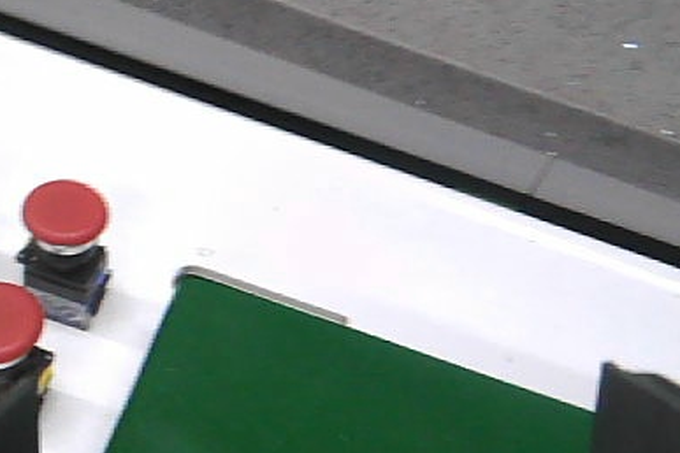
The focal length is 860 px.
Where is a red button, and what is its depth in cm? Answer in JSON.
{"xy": [62, 211], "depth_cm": 38.7}
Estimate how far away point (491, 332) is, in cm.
49.6
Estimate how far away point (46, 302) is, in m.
0.423
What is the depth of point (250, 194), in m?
0.520
